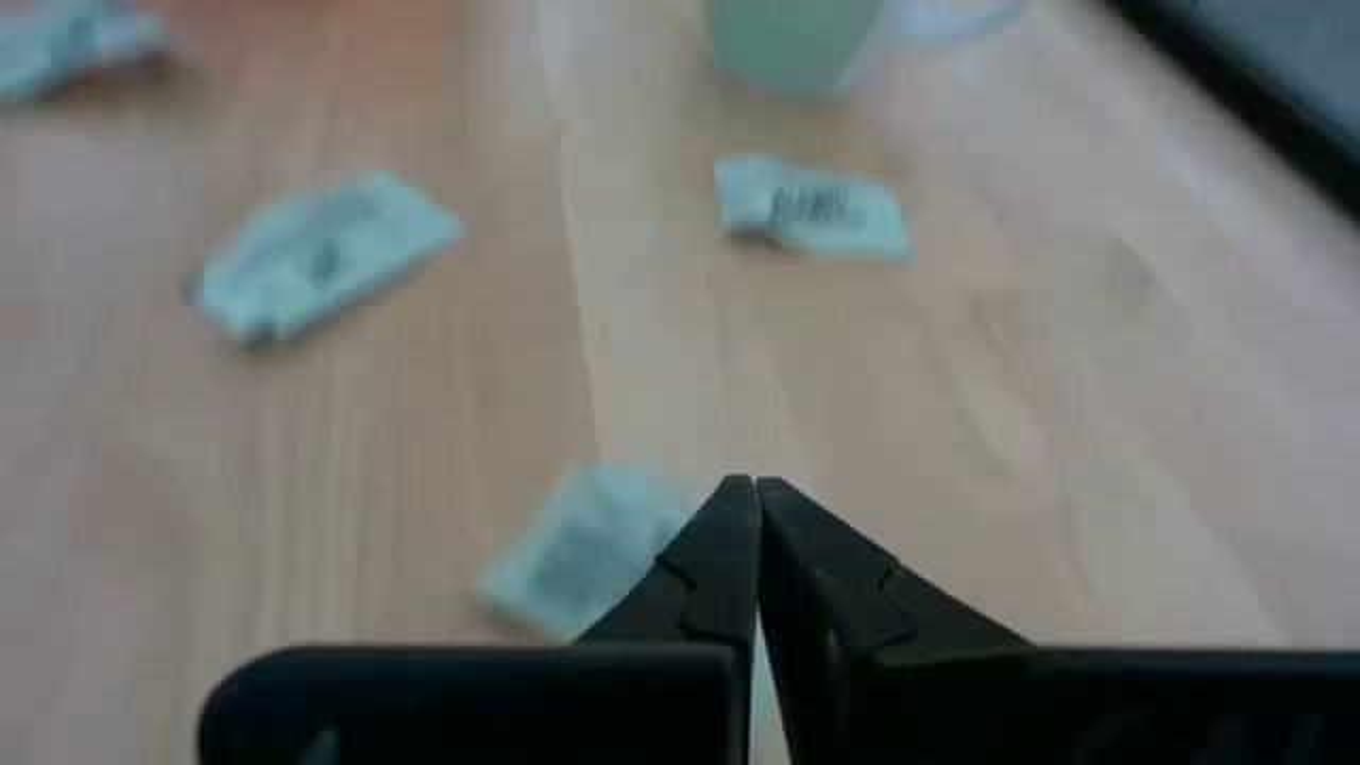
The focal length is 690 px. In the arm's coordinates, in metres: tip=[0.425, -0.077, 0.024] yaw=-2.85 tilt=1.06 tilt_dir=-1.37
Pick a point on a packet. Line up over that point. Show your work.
Packet: pixel (570, 551)
Going straight down, the gripper lands at: (712, 587)
Offset right in the image ~ -0.028 m
Offset up in the image ~ 0.005 m
Image right, in the arm's axes = (cos(yaw), sin(yaw)) = (cos(-2.85), sin(-2.85)) = (-0.958, -0.287)
Image up, in the arm's axes = (-sin(yaw), cos(yaw)) = (0.287, -0.958)
Move = offset right * image right + offset up * image up = -0.028 * (-0.958, -0.287) + 0.005 * (0.287, -0.958) = (0.028, 0.003) m
Goal = tip + move = (0.425, -0.077) + (0.028, 0.003) = (0.453, -0.074) m
Distance to move = sqrt(0.028**2 + 0.003**2) = 0.028 m
Already lined up (within 0.02 m)? 0.028 >= 0.02, so no
